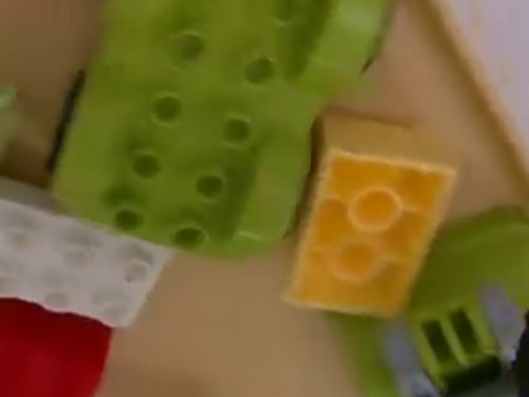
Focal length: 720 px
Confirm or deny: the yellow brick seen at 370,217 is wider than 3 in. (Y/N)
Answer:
N
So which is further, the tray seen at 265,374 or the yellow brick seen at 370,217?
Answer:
The tray is the more distant one.
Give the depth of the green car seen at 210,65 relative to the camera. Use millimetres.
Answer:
Around 160 mm.
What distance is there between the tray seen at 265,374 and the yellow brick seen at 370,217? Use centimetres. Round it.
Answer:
roughly 8 cm
